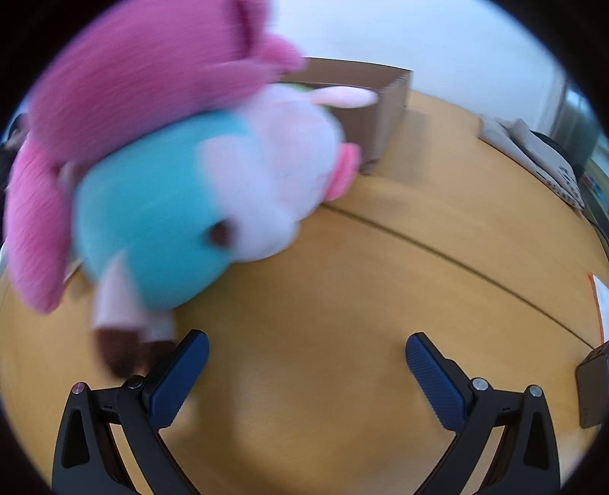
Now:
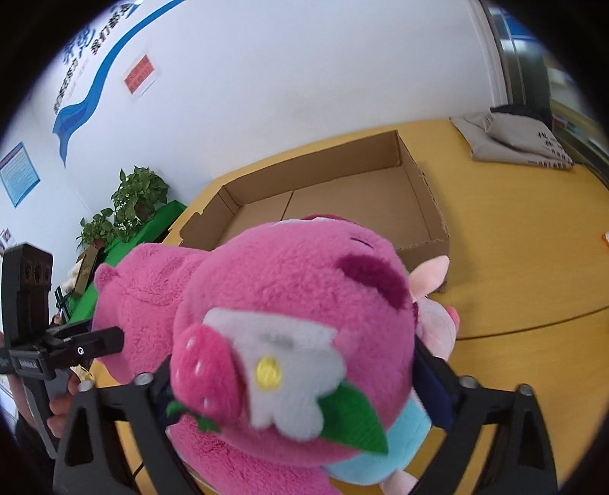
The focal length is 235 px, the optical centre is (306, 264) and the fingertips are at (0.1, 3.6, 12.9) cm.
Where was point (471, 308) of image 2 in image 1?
[395, 205]
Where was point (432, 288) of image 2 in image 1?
[334, 103]
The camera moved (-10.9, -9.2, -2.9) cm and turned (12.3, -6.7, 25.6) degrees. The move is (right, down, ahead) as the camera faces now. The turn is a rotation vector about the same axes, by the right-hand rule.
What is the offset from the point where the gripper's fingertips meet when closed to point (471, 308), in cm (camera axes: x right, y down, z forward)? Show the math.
Same point in image 1: (395, 205)
Lens distortion: too large to triangulate
Depth by eye ≈ 20.8 cm
Right of the camera ≈ 18.2 cm
Down from the camera ≈ 4.9 cm
From the fingertips = (right, down, depth) − fingertips = (18.2, 4.9, 20.8) − (0.1, 3.6, 12.9) = (18.1, 1.3, 7.9) cm
Would closing now pinch that exact spot? no
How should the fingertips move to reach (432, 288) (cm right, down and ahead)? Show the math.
Same point in image 1: (334, 103)
Lens distortion: too large to triangulate
Depth by eye ≈ 16.2 cm
Right of the camera ≈ 9.8 cm
Down from the camera ≈ 1.9 cm
From the fingertips = (right, down, depth) − fingertips = (9.8, 1.9, 16.2) − (0.1, 3.6, 12.9) = (9.7, -1.7, 3.3) cm
Would closing now pinch that exact spot? no
